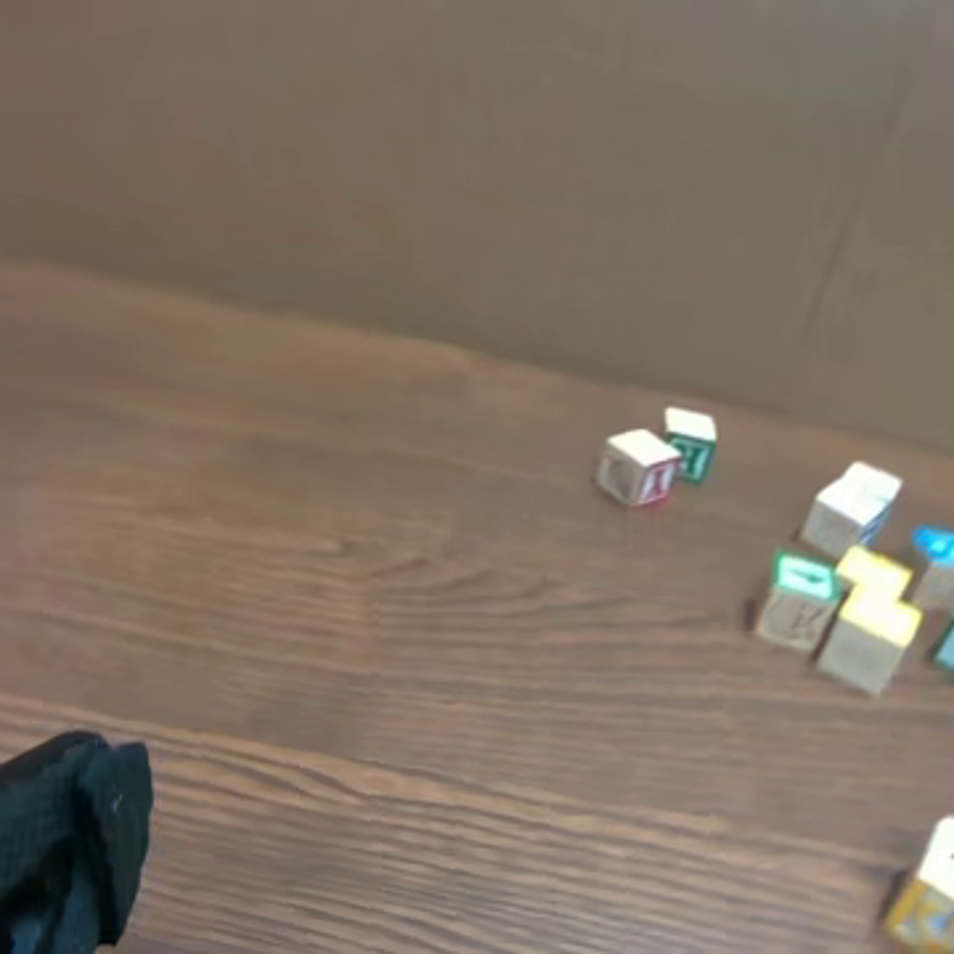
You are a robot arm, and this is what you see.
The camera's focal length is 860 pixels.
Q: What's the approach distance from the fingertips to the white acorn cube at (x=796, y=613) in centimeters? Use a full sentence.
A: Measured along the approach axis, the fingertips are short of the white acorn cube at (x=796, y=613) by 25.3 centimetres.
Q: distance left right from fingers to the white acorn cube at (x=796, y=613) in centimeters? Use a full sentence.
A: The lateral move that lines the hand up with the white acorn cube at (x=796, y=613) is 11.5 centimetres to the right.
